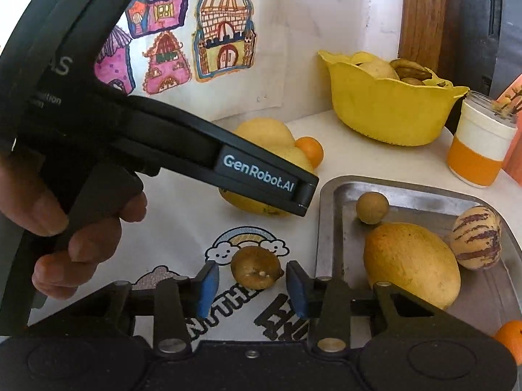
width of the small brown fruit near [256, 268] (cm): 2.8
